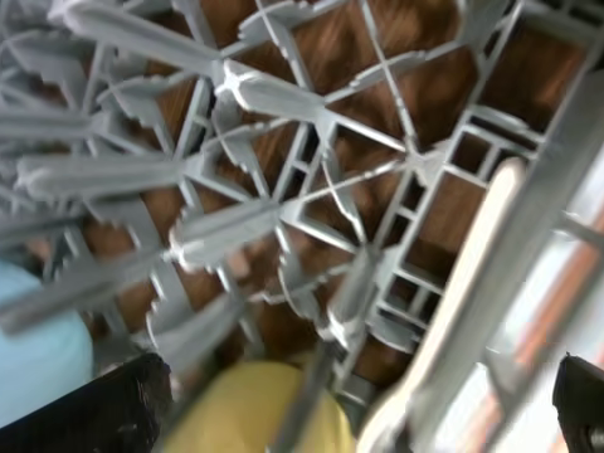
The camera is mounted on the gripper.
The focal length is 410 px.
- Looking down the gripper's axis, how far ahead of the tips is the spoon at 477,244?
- Roughly 9.4 cm ahead of the tips.
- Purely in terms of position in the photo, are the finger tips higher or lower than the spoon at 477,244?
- The finger tips are lower in the photo.
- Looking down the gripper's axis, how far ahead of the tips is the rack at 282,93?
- Roughly 6.3 cm ahead of the tips.
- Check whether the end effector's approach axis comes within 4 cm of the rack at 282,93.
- No
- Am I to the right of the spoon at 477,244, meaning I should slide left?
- No
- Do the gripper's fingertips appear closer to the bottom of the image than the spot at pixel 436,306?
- Yes.
